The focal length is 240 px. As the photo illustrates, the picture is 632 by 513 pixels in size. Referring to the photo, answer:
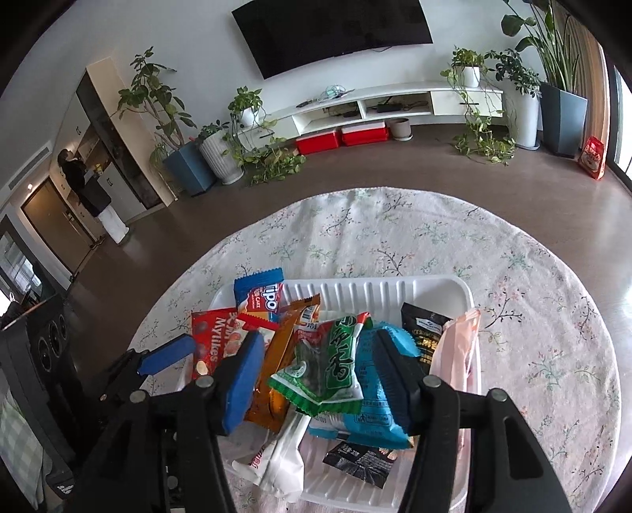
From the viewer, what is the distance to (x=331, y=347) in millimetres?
153

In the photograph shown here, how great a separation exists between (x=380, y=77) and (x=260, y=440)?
6.825ft

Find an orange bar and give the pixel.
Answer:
(273, 367)

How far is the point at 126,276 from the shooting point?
5.788ft

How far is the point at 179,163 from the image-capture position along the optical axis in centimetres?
186.4

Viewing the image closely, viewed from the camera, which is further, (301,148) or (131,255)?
(131,255)

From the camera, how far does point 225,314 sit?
23.9 cm

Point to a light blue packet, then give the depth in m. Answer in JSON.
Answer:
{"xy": [369, 403], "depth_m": 0.125}

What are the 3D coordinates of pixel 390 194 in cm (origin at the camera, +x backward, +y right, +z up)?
(-34.2, 11.2, 12.2)

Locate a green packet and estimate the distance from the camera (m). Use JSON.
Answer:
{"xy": [328, 367], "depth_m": 0.144}

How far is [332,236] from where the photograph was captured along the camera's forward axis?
0.324 meters

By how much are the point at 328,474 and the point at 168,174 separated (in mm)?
2998

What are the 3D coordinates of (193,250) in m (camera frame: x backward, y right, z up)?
(-1.511, -0.850, 0.163)

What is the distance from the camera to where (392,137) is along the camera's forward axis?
157.5 cm

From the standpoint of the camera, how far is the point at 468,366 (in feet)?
0.418

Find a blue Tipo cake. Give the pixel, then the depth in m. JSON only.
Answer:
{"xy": [261, 296], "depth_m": 0.227}

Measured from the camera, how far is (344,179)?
139.3 cm

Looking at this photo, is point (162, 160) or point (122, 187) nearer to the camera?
point (162, 160)

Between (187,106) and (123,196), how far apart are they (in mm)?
1750

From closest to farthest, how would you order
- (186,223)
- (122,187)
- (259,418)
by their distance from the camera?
(259,418)
(186,223)
(122,187)

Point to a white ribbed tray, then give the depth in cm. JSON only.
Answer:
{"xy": [395, 292], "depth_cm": 21.6}

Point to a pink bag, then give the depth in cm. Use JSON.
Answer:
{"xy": [454, 347], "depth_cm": 13.8}

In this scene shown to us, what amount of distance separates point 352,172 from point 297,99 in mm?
907
